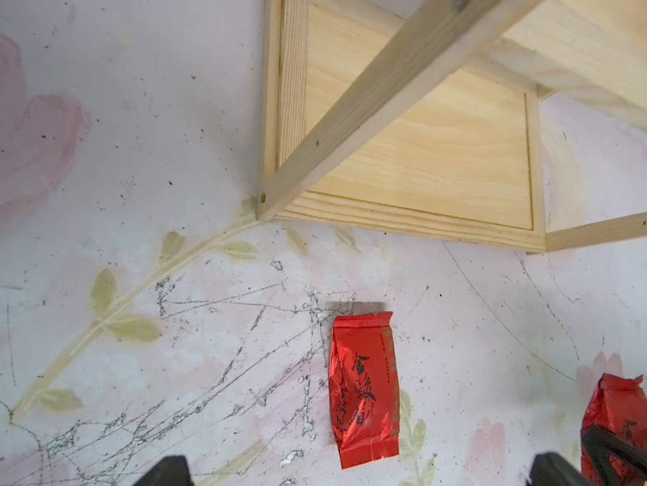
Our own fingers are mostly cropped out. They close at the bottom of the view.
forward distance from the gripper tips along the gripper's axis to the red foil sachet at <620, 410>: 5 inches
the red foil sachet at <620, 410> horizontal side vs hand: right
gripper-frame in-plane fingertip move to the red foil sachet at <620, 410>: right by 7 inches, then down by 5 inches
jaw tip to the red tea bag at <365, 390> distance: 7 inches
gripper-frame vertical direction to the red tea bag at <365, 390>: down
